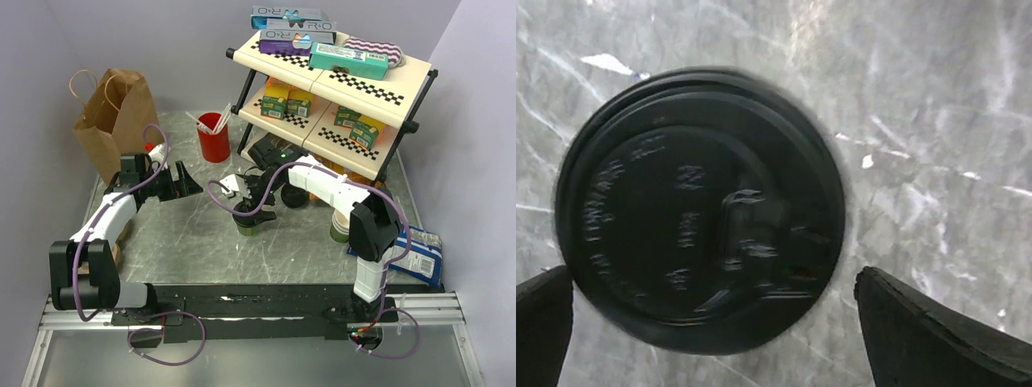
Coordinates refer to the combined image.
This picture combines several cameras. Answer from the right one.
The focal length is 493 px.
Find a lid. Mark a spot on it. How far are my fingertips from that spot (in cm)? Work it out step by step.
Where the fingertips would meet: at (713, 279), depth ≈ 14.9 cm
Lid: at (701, 212), depth ≈ 13.9 cm
Ahead = object depth - fingertip depth = 13.9 - 14.9 = -1.0 cm
Right of the fingertips ≈ -0.3 cm
Down from the fingertips ≈ -2.0 cm
Straight-line distance = √(ahead² + right² + down²) = √((-1.0)² + (-0.3)² + (-2.0)²) = 2.3 cm
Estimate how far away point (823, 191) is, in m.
0.143
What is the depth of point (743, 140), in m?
0.137
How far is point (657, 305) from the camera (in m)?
0.145
